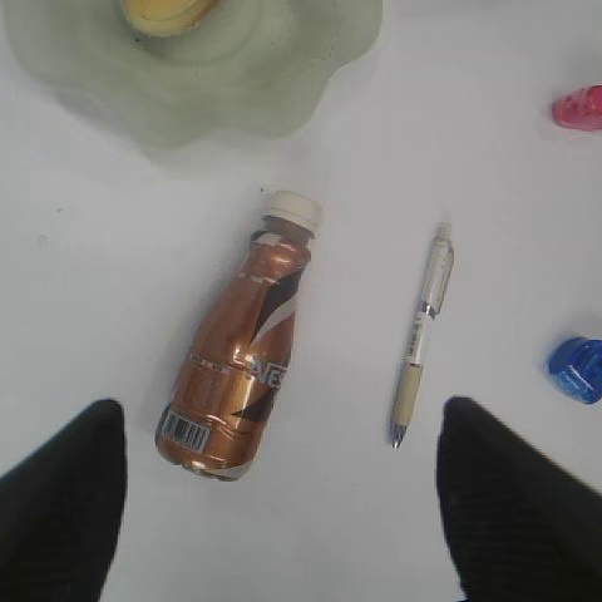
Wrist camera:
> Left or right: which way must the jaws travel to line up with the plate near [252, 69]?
left
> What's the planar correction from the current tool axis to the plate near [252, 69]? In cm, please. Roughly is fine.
left: 2, up: 6
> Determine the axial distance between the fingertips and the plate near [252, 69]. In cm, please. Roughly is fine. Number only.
31
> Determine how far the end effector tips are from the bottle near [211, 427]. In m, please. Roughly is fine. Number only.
0.22
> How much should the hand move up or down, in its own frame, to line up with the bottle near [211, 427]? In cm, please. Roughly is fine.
down: 12
